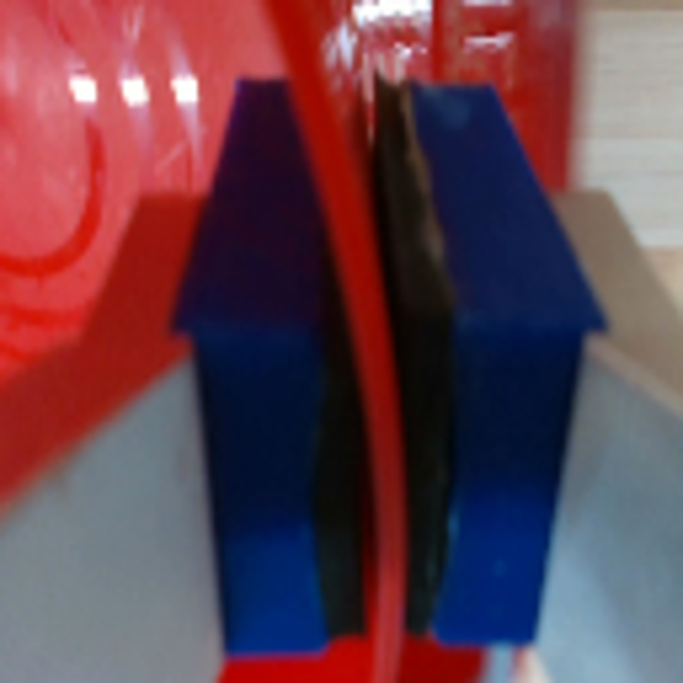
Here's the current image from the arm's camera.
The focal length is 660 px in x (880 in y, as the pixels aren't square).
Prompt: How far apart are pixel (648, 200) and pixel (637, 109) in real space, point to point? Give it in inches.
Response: About 1.2 inches

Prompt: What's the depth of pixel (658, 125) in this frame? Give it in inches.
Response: About 10.7 inches

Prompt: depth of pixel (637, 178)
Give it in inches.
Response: About 11.1 inches

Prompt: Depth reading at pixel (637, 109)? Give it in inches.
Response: About 10.7 inches

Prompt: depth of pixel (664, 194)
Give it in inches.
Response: About 11.2 inches

